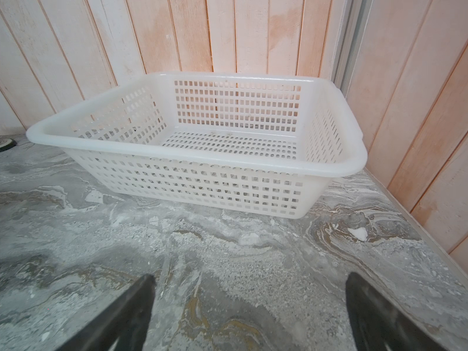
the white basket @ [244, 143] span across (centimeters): 33.4
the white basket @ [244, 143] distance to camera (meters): 0.387
